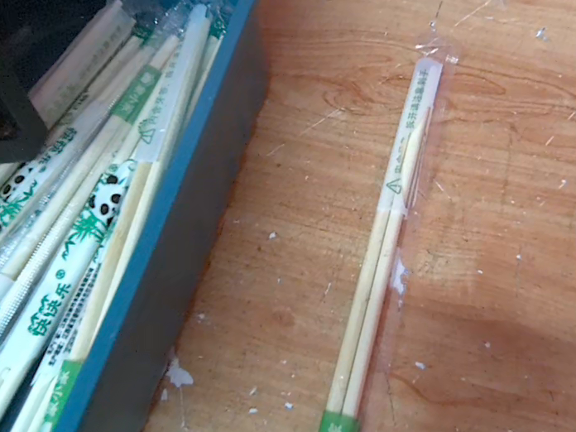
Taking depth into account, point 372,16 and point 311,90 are 51 millimetres apart.
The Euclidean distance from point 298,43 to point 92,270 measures 134 millimetres.
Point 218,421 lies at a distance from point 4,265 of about 105 millimetres.
